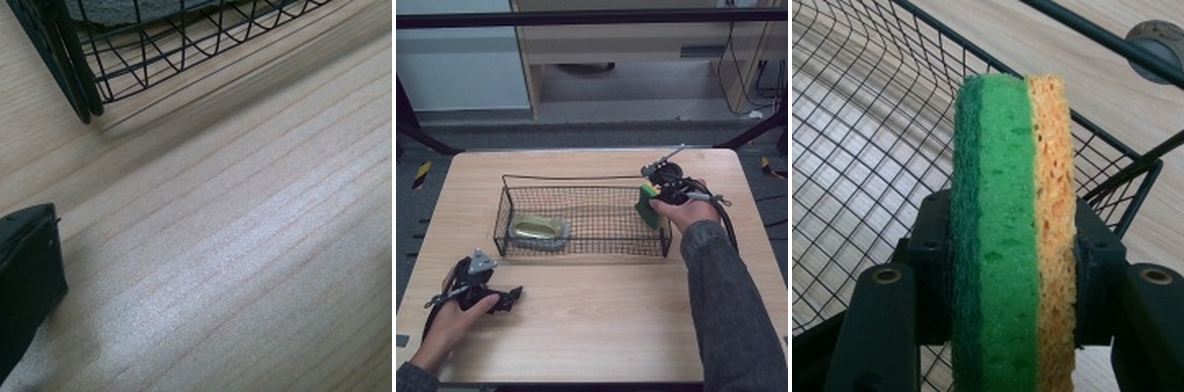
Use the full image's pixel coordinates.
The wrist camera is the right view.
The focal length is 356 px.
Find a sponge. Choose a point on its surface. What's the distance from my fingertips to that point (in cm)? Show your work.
Where the fingertips would meet: at (998, 222), depth ≈ 11.2 cm
Sponge: at (1010, 237), depth ≈ 7.4 cm
Ahead = object depth − fingertip depth = 7.4 − 11.2 = -3.8 cm
Right of the fingertips ≈ -0.1 cm
Down from the fingertips ≈ 0.0 cm
Total distance = √(ahead² + right² + down²) = √((-3.8)² + (-0.1)² + 0.0²) = 3.8 cm
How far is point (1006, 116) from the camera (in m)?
0.08
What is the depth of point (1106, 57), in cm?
22.8
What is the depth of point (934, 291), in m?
0.08
